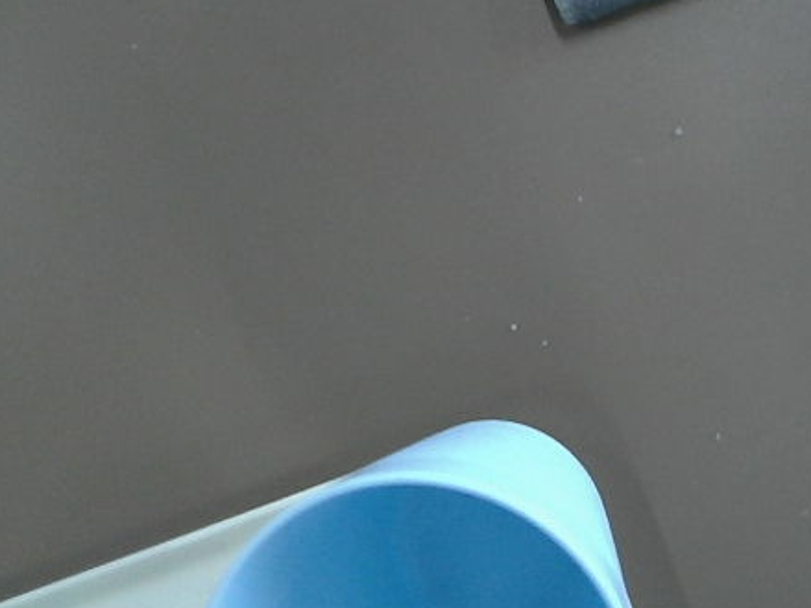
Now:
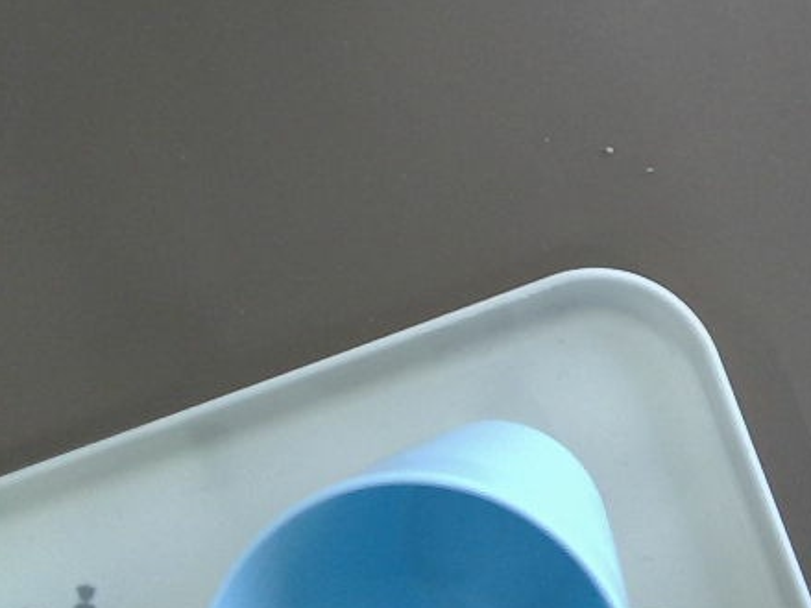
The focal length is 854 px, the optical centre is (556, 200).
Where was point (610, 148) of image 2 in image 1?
[514, 326]
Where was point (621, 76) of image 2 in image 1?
[522, 270]
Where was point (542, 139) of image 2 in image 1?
[462, 320]
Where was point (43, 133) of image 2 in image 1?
[96, 317]
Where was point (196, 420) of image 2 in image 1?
[204, 541]
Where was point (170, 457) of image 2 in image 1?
[185, 569]
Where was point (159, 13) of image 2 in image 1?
[181, 224]
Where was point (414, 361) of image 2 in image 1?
hidden
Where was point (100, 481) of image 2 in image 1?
[134, 587]
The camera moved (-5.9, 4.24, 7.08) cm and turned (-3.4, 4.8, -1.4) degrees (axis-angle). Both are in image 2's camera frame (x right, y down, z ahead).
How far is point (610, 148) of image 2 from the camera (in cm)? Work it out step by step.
Same point in image 1: (514, 326)
Lens distortion: small
With the camera's turn undone = (514, 326) rotated by (3.4, -4.8, 1.4) degrees = (440, 273)
Shift in x = 440 − 610 = -170 px
Pixels from centre = 440 − 556 = -116 px
Depth = (focal length × move right − pixels from centre × move ahead) ÷ shift = (854 × (-5.9) − (-116) × 7.08) ÷ (-170) = (-5038.6 − (-821.28)) ÷ (-170) = -4217.32 ÷ (-170) = 24.8 cm
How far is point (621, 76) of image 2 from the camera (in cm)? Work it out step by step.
Same point in image 1: (522, 270)
Lens distortion: small
With the camera's turn undone = (522, 270) rotated by (3.4, -4.8, 1.4) degrees = (449, 218)
Shift in x = 449 − 621 = -172 px
Pixels from centre = 449 − 556 = -107 px
Depth = (focal length × move right − pixels from centre × move ahead) ÷ shift = (854 × (-5.9) − (-107) × 7.08) ÷ (-172) = (-5038.6 − (-757.56)) ÷ (-172) = -4281.04 ÷ (-172) = 24.9 cm
